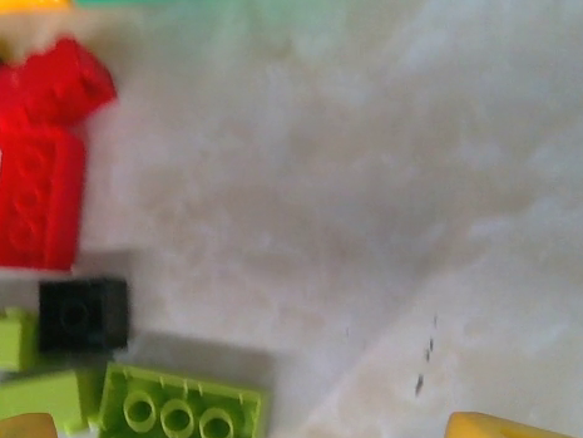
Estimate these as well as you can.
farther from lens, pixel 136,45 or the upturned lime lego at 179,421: pixel 136,45
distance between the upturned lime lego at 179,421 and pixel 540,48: 21 centimetres
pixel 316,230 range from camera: 21 centimetres
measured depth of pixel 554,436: 8 centimetres
